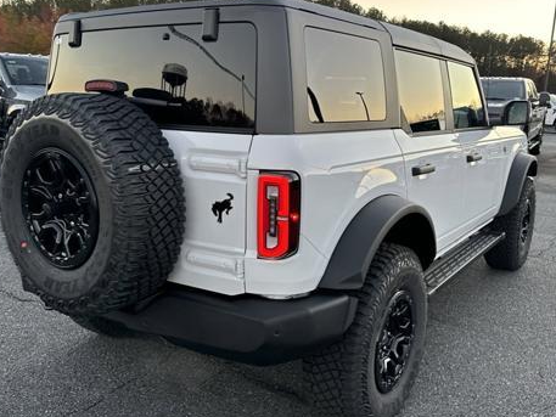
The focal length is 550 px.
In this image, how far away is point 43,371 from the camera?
10.2 ft

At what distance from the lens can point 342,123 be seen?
2451 millimetres

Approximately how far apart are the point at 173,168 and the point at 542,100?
11695 mm

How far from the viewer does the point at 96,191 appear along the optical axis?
2105 mm

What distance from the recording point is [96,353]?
3.31 metres

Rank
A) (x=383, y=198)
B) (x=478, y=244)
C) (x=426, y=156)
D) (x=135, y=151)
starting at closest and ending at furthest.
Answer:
(x=135, y=151)
(x=383, y=198)
(x=426, y=156)
(x=478, y=244)

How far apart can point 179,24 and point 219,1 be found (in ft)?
0.79

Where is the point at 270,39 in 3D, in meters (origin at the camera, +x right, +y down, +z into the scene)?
(-0.03, -0.67, 2.16)

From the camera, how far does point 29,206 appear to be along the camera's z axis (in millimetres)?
2414

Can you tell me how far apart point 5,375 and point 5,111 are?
721cm

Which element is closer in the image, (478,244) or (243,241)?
(243,241)

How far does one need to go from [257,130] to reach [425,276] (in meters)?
1.65

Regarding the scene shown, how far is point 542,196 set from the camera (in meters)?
9.05

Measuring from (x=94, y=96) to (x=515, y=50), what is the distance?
60.6 metres

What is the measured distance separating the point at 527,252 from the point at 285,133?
4010 millimetres

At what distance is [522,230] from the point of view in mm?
5052

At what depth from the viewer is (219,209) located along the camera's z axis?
7.16 feet

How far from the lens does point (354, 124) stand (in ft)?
8.32

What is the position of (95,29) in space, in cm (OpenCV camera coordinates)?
(-92, -90, 275)

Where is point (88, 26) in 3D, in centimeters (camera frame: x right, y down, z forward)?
(-96, -93, 279)

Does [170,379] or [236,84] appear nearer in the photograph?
[236,84]

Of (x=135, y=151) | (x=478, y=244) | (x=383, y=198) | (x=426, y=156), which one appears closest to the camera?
(x=135, y=151)
